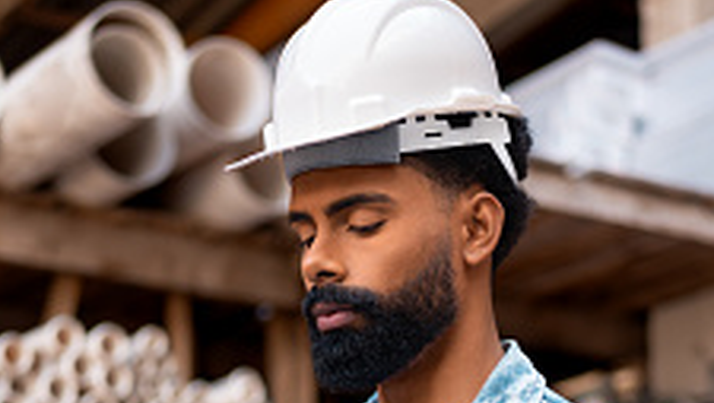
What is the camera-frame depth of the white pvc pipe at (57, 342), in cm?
587.1
